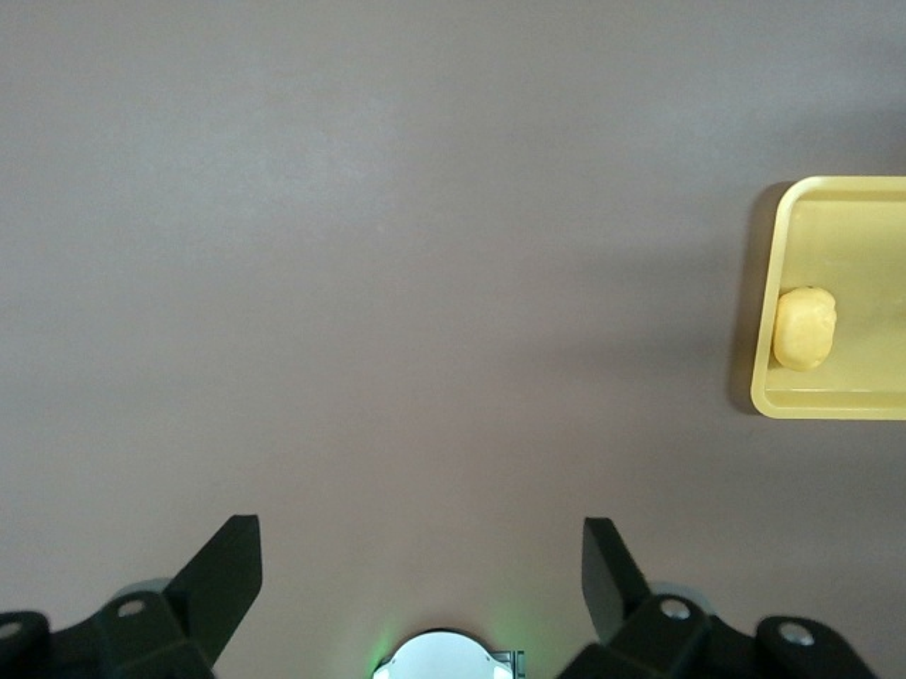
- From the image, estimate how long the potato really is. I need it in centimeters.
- 9.1 cm
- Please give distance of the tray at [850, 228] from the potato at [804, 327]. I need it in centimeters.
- 12.2 cm
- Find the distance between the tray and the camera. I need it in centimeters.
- 58.6 cm
